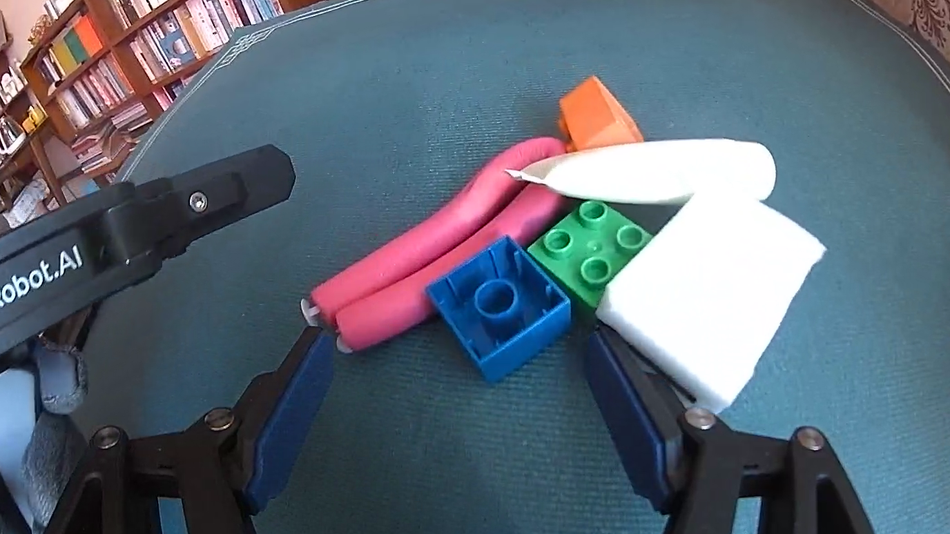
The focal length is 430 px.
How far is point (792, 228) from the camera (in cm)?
9.9
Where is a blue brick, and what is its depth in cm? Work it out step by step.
Position in the image: (500, 317)
Edges: (456, 338), (549, 276)
Size in the image = sqrt((549 - 456)^2 + (338 - 276)^2) = 112 px
Actual size ≈ 3.2 cm
Depth = focal length * actual size / size in the image = 430 * 3.2 / 112 = 12.3 cm
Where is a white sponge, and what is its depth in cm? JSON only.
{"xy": [709, 296], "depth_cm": 9.6}
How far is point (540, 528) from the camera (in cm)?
9.3
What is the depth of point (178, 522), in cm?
10.8
